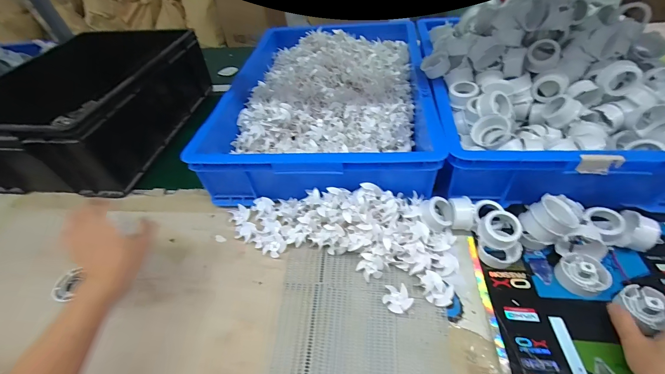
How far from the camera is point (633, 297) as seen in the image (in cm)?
37.7

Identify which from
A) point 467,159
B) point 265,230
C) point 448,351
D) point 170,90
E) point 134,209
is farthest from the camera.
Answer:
point 170,90

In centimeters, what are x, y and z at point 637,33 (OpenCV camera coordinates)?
(52.6, -26.4, 51.8)

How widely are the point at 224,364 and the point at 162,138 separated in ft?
1.728

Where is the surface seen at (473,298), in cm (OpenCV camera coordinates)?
(19.3, 15.2, 41.0)

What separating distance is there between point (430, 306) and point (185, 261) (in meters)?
0.383

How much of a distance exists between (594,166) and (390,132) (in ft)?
1.024

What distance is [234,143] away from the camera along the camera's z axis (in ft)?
1.930

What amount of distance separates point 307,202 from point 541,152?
360mm

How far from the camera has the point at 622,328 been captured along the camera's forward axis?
1.150 feet

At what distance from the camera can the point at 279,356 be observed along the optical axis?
377 mm

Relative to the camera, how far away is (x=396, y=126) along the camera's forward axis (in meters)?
0.584

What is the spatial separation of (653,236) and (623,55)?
0.331 meters

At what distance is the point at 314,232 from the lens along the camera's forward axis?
487 mm

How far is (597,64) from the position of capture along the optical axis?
52.5 cm

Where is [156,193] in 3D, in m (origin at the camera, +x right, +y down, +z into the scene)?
(-0.349, 0.013, 0.594)

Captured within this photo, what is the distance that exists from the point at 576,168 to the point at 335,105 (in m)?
0.441

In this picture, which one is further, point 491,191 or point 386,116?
point 386,116

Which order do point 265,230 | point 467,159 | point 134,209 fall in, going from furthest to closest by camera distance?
1. point 134,209
2. point 265,230
3. point 467,159

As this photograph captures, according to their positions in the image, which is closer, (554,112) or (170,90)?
(554,112)

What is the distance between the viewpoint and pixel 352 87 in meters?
0.682

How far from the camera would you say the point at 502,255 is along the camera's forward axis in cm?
45.7

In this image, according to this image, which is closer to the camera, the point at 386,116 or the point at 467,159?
the point at 467,159
